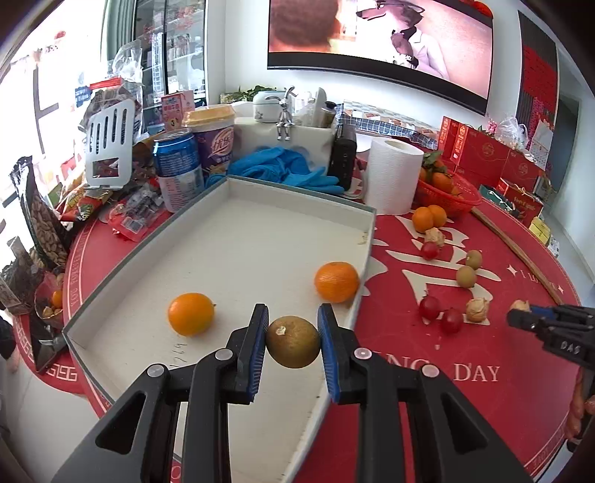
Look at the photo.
What's the z-distance of pixel (311, 336) from the camera? [centimetres] A rough figure will do.
Answer: I'd estimate 10 cm.
Could you tell me how far apart pixel (325, 296) and pixel (446, 175) really are? [centimetres] A rough figure will do.
Answer: Approximately 29 cm.
Distance of pixel (324, 301) from the lens? [centimetres] A rough figure will do.
Answer: About 20 cm.
Can you tell how far pixel (282, 180) is from the camera? [centimetres] A rough figure will do.
Answer: 32 cm or so.
Distance of pixel (324, 301) relative to pixel (230, 147)? [centimetres] A rough figure will do.
Answer: Looks like 26 cm.
What's the distance to pixel (446, 175) from the camera position? [centimetres] A rough figure will do.
Answer: Roughly 29 cm from the viewpoint.
distance pixel (282, 180) and pixel (139, 177)
[centimetres] A rough figure will do.
Answer: About 25 cm, straight-line.
